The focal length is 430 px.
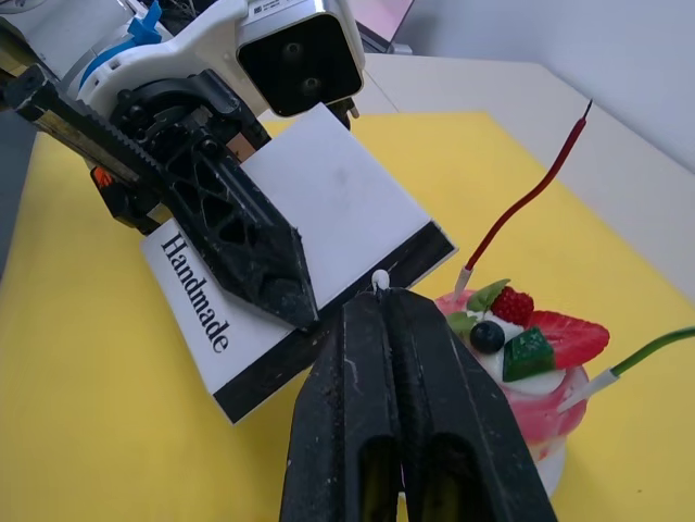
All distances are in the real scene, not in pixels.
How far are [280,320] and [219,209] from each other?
4.2 centimetres

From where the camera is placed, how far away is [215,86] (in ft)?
0.495

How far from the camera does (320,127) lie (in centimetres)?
14.5

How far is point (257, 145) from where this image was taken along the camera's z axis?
0.156 metres

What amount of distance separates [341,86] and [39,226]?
224 millimetres

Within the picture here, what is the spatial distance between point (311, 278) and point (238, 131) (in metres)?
0.065

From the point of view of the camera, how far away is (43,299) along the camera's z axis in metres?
0.241

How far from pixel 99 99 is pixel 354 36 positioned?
3.82 inches

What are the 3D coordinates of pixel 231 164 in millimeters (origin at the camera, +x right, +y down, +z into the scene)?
(-37, -31, 137)

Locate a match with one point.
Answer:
(381, 280)

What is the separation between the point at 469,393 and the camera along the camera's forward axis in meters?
0.065

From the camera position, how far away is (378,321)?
8.0 cm

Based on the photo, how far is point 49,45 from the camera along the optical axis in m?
0.171

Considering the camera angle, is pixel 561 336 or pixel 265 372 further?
pixel 561 336

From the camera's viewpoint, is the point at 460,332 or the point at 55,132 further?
the point at 460,332

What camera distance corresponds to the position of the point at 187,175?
14.0cm

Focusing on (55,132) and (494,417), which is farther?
(55,132)

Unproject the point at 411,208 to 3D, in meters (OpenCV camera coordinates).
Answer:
(0.018, -0.016, 0.124)
